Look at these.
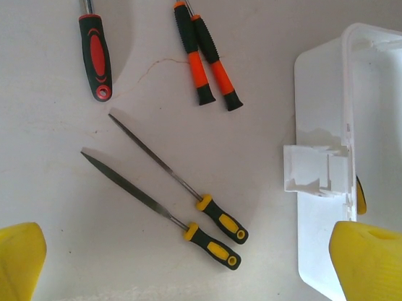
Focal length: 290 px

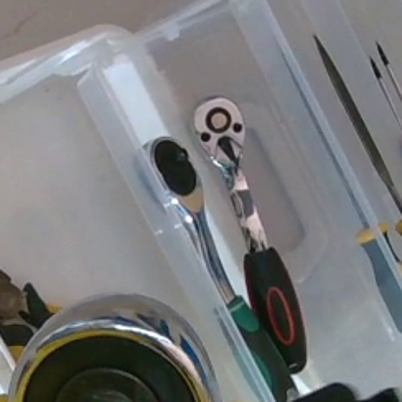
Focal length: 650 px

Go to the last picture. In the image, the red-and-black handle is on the right.
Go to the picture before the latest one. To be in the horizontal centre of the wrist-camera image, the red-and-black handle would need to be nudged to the right.
